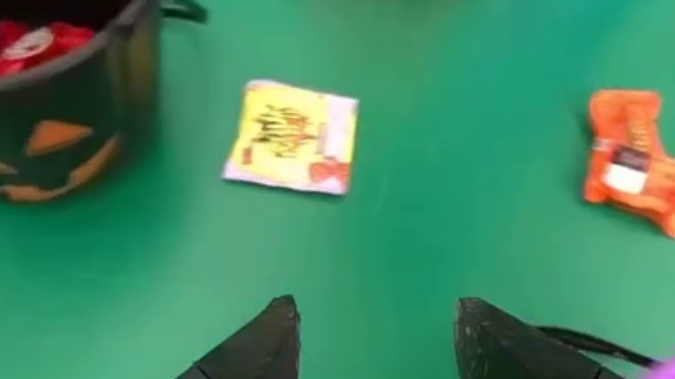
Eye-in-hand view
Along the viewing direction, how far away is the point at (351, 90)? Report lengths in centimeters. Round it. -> 41 cm
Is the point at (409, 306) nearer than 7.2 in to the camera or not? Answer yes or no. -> no
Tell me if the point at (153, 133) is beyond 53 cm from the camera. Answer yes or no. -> no
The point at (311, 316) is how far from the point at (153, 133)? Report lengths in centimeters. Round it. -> 16 cm
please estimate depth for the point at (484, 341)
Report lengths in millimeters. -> 86 mm
